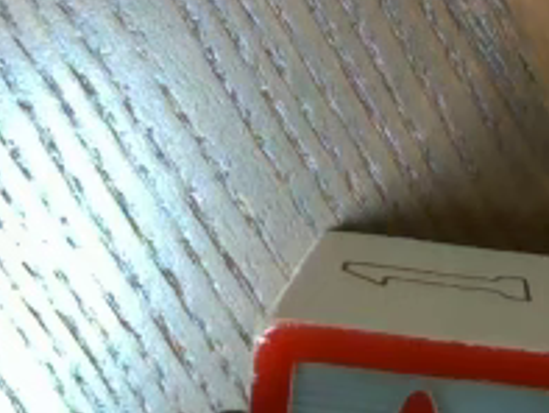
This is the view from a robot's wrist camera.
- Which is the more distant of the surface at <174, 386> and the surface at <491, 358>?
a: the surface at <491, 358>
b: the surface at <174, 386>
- b
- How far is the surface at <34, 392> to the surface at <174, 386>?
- 17 millimeters.
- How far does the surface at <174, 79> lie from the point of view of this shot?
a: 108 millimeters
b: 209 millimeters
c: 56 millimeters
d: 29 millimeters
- a
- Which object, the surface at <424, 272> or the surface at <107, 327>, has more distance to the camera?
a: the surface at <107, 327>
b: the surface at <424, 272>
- a
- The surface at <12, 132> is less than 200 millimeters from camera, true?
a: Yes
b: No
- a
